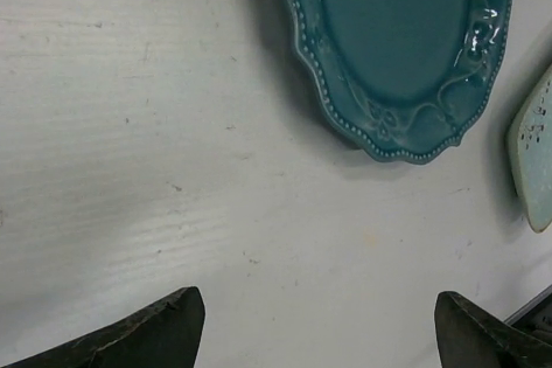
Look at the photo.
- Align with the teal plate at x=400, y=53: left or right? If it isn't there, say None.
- right
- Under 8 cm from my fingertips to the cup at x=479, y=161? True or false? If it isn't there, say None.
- None
